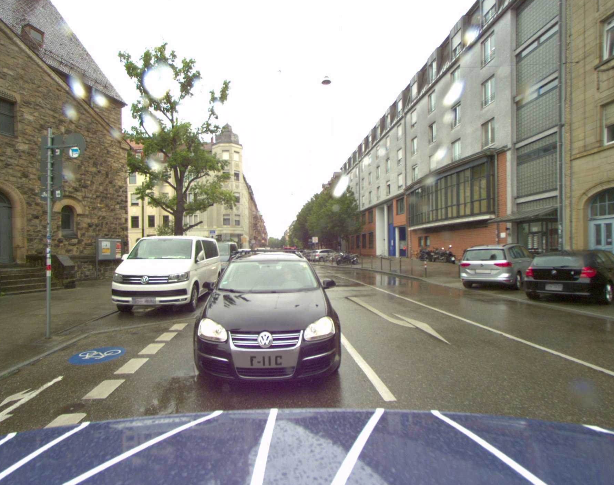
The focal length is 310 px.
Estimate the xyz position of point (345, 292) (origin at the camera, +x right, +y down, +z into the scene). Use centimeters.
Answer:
(136, 190, 1202)

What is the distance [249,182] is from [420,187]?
52739 mm

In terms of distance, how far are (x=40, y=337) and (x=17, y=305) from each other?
404 cm

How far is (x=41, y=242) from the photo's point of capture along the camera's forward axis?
448 inches

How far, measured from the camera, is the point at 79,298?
929 cm

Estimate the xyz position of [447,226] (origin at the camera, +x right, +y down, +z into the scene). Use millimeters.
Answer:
(11293, -1224, 27368)

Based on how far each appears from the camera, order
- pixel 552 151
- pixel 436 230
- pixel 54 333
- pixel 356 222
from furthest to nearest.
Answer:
pixel 356 222
pixel 436 230
pixel 552 151
pixel 54 333

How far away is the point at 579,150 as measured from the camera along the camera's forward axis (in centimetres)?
1606

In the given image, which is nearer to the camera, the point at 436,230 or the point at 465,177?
the point at 465,177

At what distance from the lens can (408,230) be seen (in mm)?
34587

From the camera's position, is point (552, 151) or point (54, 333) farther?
point (552, 151)

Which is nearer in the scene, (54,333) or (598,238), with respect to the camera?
(54,333)

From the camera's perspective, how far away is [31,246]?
11.1m

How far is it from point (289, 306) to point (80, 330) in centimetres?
498

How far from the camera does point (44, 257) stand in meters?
11.5

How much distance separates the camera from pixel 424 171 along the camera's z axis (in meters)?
31.1

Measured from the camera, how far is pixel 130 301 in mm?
6466

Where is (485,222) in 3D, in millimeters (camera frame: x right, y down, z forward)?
(11785, -1278, 22520)

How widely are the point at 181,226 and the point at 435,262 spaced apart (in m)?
25.7

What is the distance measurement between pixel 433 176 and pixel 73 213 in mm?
25060

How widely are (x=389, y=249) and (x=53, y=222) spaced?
123 feet

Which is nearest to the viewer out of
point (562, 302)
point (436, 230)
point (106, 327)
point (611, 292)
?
point (106, 327)

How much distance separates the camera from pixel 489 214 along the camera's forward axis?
70.7ft
